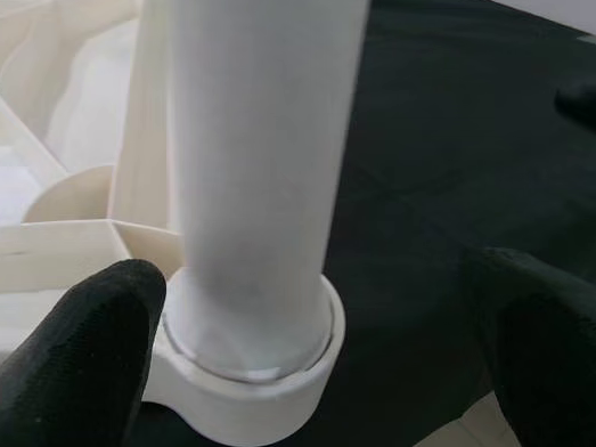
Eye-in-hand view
Of the spot at (x=221, y=320) and the spot at (x=577, y=382), the camera is closer to the spot at (x=577, y=382).
Looking at the spot at (x=558, y=252) and the spot at (x=561, y=330), what sits nearer the lens is the spot at (x=561, y=330).
Depth comparison of the spot at (x=254, y=81) and the spot at (x=592, y=222): the farther is the spot at (x=592, y=222).
Seen from the camera, the spot at (x=154, y=273) lies at a depth of 9.2cm.
The 3D distance between the spot at (x=558, y=252) and the spot at (x=592, y=222) comes to 4.2cm.
